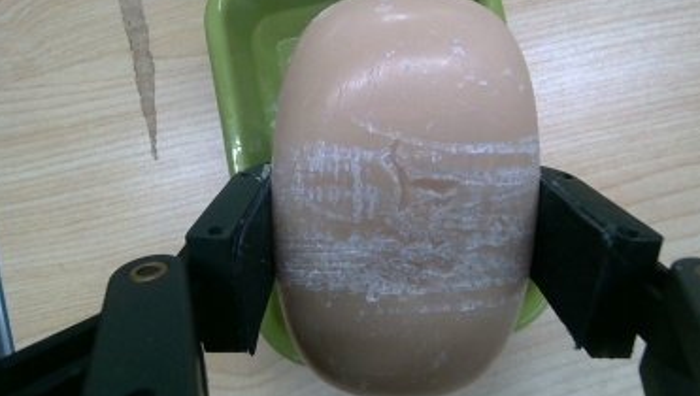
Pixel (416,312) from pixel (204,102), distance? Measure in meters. My estimate is 0.126 meters.
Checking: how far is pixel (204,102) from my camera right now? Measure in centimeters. It's about 16.5 centimeters away.
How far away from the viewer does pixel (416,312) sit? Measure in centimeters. 8.1 centimeters or so.
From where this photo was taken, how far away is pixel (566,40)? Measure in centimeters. Roughly 15.8 centimeters from the viewpoint.
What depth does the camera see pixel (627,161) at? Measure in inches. About 6.1 inches.
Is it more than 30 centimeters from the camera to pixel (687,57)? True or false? false
